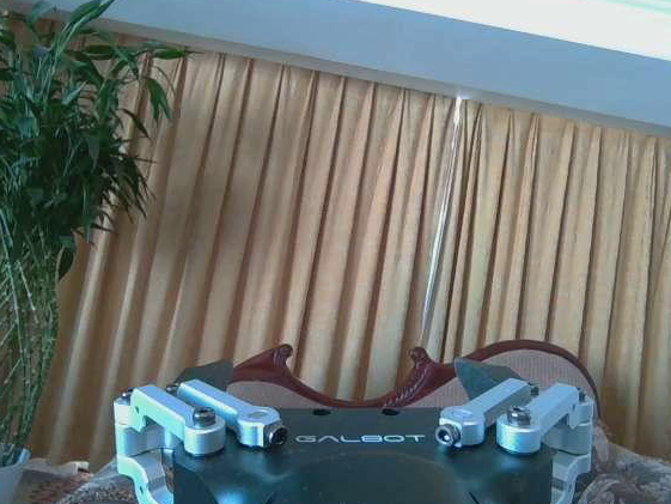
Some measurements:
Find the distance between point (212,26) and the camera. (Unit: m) Point (212,26) sits about 2.20 metres away.
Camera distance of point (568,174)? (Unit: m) 2.73 metres.
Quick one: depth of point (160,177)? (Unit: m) Close to 2.48 metres.
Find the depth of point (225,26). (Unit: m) That's 2.18 metres.
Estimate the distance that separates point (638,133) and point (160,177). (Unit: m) About 2.73 metres apart.
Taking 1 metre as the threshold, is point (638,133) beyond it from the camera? Yep.
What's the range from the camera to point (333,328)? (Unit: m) That's 2.47 metres.
